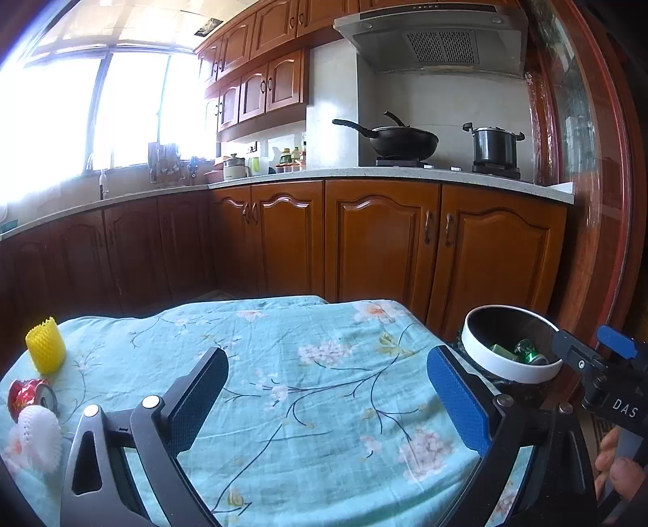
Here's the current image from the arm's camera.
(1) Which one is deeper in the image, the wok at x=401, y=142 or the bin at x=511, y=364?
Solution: the wok
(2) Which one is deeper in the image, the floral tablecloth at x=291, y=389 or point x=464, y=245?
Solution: point x=464, y=245
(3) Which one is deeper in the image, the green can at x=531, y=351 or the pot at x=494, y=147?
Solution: the pot
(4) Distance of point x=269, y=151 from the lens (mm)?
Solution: roughly 1731 millimeters
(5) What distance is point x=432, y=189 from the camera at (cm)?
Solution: roughly 74.4 centimeters
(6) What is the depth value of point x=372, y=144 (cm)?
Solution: roughly 100.5 centimeters
